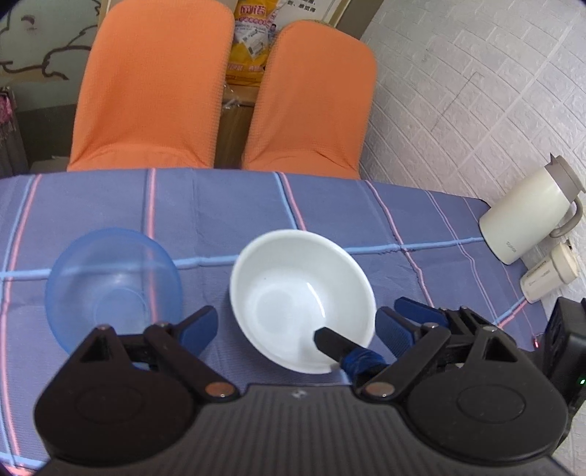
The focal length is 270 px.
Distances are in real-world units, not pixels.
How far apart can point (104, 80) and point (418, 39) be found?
3.175 ft

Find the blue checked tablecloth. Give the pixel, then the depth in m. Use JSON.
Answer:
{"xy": [329, 212], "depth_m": 0.328}

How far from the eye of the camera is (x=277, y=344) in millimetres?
210

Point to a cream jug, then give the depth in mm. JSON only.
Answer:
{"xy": [528, 219], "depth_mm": 399}

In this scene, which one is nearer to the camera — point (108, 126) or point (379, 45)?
point (108, 126)

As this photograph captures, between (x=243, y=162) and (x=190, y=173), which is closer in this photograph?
(x=190, y=173)

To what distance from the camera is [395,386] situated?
0.201 ft

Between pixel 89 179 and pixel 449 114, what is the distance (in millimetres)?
863

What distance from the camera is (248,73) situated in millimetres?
856

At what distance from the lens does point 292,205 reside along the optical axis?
12.19 inches

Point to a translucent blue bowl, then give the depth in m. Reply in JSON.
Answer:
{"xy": [114, 286], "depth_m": 0.179}

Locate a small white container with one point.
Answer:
[549,271]

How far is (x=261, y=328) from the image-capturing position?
0.212m

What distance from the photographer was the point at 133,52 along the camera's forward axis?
1.334 feet

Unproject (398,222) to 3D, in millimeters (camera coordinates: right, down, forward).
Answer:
(139, -30, 378)

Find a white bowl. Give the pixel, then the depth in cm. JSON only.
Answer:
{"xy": [293, 286], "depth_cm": 24.2}

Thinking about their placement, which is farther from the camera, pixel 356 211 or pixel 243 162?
pixel 243 162

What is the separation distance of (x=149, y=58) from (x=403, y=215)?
2.036ft

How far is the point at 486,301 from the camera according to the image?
1.208ft

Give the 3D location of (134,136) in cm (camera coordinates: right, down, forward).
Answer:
(-41.5, -26.4, 54.6)

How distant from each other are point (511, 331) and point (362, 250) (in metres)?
0.332

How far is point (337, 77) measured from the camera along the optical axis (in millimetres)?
672
